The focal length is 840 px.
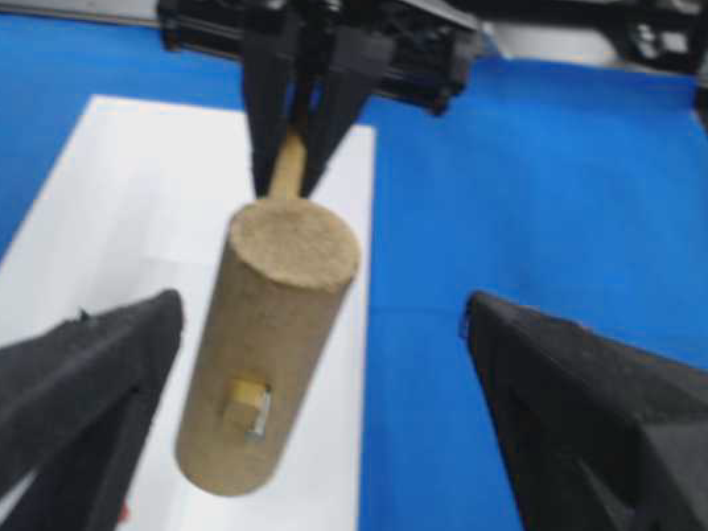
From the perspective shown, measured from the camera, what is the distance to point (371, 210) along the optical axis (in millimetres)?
584

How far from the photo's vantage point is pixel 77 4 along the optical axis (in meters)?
0.772

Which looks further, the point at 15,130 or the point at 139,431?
the point at 15,130

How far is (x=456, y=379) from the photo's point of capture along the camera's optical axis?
18.70 inches

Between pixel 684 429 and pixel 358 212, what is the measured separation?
1.613 feet

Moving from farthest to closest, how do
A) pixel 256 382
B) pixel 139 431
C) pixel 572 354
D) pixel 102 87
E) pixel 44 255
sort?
pixel 102 87
pixel 44 255
pixel 256 382
pixel 139 431
pixel 572 354

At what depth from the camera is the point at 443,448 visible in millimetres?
438

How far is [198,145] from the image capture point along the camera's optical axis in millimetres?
619

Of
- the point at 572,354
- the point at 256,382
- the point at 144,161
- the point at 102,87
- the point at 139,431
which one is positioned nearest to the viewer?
the point at 572,354

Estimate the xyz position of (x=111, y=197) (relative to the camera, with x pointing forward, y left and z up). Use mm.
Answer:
(560, 163, 46)

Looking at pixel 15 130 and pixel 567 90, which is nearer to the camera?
pixel 15 130

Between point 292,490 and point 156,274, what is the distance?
0.164 m

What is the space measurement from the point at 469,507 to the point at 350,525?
6.0 centimetres

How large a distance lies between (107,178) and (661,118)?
46.5 centimetres

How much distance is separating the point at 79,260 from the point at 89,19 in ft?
1.095

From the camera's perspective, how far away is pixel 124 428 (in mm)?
137

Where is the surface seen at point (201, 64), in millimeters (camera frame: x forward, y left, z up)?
(713, 130, 172)

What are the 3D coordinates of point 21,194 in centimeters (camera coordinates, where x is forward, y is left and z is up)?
(55.3, 22.2, 4.7)

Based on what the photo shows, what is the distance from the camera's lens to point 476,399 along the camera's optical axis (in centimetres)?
46.6

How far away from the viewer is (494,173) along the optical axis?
0.638 m

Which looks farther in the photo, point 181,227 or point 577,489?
point 181,227

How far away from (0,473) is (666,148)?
0.679 meters

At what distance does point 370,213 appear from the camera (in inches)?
22.95
